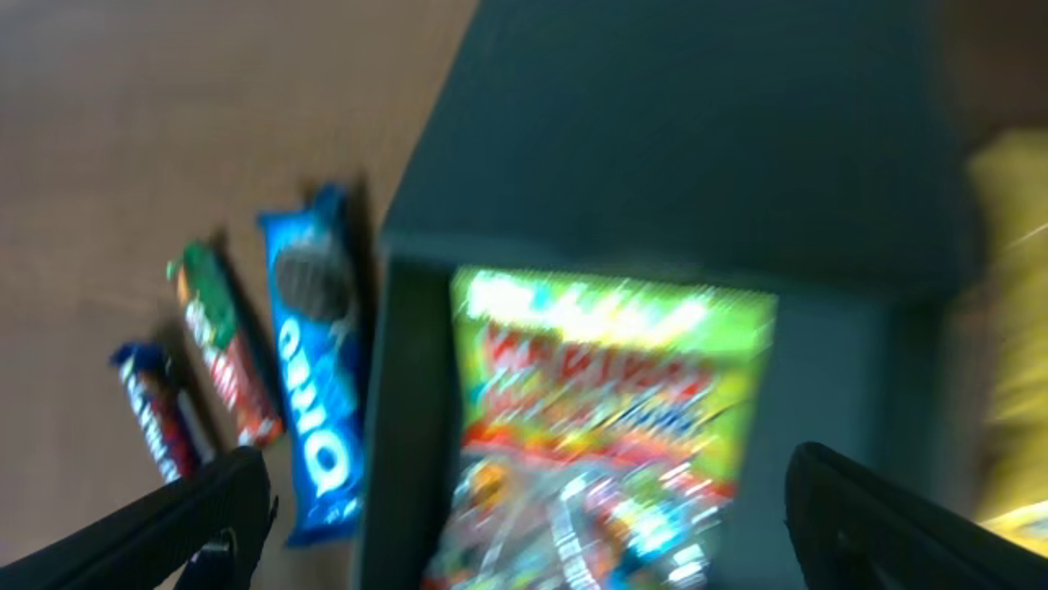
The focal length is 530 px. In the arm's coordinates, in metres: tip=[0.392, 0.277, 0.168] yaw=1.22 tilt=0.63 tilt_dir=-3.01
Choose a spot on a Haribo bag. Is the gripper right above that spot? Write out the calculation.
Haribo bag: at (598, 428)
Going straight down, the gripper lands at: (629, 409)
Gap right in the image ≈ -0.014 m
Gap up in the image ≈ -0.008 m
Image right, in the arm's axes = (cos(yaw), sin(yaw)) = (cos(1.22), sin(1.22)) = (0.344, 0.939)
Image up, in the arm's axes = (-sin(yaw), cos(yaw)) = (-0.939, 0.344)
Move = gap right · image right + gap up · image up = -0.014 · (0.344, 0.939) + (-0.008) · (-0.939, 0.344) = (0.003, -0.016) m
Goal = tip + move = (0.392, 0.277) + (0.003, -0.016) = (0.395, 0.261) m
Distance to move = √(0.003² + (-0.016)²) = 0.016 m
Lined up (within 0.02 m)? 0.016 < 0.02, so yes
